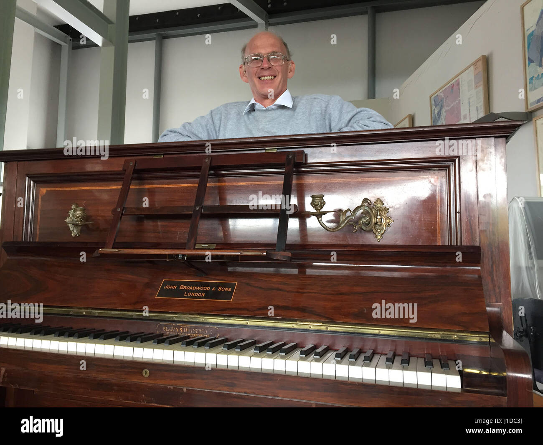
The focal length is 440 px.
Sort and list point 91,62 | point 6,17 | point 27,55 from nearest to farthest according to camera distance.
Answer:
point 6,17 < point 27,55 < point 91,62

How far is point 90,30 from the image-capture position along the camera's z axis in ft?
12.8

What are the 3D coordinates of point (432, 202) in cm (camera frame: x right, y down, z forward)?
(58, -7, 158)

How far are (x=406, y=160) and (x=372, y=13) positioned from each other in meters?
5.64

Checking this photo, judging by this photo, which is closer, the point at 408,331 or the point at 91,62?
the point at 408,331

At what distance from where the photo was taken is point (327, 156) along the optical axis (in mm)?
1690

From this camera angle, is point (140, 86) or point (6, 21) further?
point (140, 86)

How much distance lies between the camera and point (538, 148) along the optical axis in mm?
3074

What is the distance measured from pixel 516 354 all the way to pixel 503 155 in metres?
0.73

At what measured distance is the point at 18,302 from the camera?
6.14 feet

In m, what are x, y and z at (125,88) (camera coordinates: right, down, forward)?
(-1.42, -1.31, 4.27)

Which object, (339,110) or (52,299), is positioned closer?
(52,299)

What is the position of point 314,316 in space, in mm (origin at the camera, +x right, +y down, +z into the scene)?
(144, 315, 1460)

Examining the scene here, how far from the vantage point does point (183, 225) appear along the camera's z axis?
1.83 meters

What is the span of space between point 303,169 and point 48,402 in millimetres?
1424

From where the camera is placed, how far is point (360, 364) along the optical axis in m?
1.20

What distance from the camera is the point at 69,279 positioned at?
6.08ft

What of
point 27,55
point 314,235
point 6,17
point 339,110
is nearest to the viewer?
point 314,235

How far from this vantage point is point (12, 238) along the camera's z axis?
2055 millimetres

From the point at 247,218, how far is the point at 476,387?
1.00 metres

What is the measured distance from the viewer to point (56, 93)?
8.05 meters

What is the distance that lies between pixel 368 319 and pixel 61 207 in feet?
4.86

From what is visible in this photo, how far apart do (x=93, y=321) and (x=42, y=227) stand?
24.4 inches
